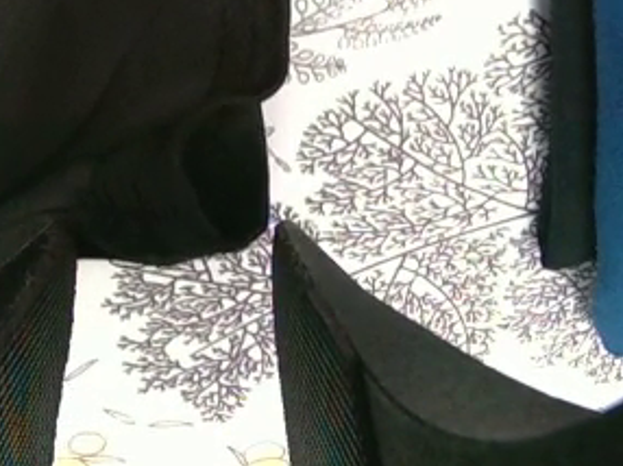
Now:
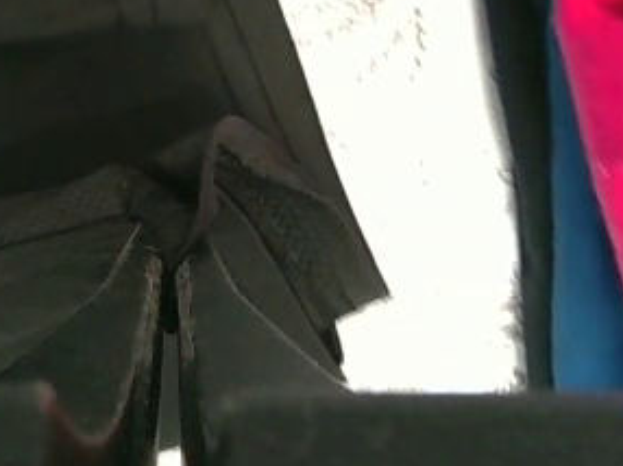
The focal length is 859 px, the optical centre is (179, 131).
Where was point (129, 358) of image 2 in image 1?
on the gripper
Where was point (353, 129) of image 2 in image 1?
out of view
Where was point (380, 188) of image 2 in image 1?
out of view
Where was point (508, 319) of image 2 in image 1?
out of view
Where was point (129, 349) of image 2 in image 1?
on the gripper
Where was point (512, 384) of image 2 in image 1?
[529, 36]
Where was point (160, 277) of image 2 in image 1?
on the gripper
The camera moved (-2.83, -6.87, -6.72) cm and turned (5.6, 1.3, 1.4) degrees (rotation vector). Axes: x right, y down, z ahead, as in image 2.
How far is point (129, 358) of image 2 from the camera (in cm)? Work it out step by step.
In image 1: it moves with the camera, so can't triangulate
Depth by eye ≈ 8.8 cm
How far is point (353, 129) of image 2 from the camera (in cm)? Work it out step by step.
In image 1: out of view, so can't triangulate
Depth by eye ≈ 18.5 cm
